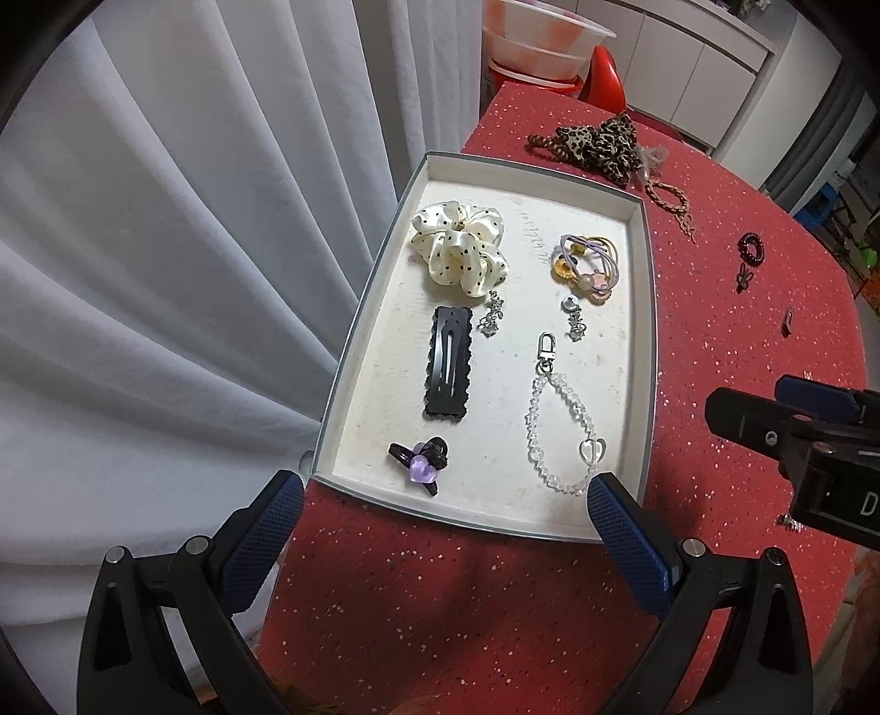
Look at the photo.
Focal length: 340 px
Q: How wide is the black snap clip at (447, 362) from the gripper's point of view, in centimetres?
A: Close to 2.9 centimetres.
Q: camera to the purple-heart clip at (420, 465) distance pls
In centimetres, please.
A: 20.1 centimetres.
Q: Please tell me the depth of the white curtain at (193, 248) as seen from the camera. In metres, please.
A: It's roughly 0.214 metres from the lens.
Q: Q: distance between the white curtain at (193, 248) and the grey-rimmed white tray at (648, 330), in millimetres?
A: Approximately 371 millimetres.
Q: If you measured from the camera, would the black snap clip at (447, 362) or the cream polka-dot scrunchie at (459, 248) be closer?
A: The cream polka-dot scrunchie is nearer.
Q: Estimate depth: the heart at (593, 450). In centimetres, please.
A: About 22.1 centimetres.
